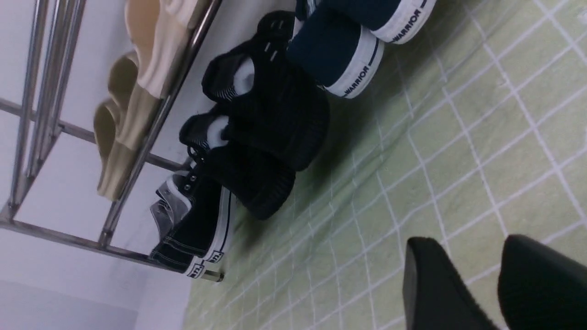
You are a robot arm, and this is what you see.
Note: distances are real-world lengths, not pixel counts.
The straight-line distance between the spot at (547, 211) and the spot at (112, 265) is 134.2 centimeters.
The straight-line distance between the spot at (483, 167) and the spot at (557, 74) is 8.0 centimeters.
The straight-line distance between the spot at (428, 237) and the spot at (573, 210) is 11.4 centimeters.
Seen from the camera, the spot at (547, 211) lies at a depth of 25.9 centimeters.
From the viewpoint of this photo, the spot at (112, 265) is 134.2 centimeters away.
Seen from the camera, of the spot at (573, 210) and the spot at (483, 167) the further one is the spot at (483, 167).
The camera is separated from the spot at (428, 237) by 34.1 centimeters.
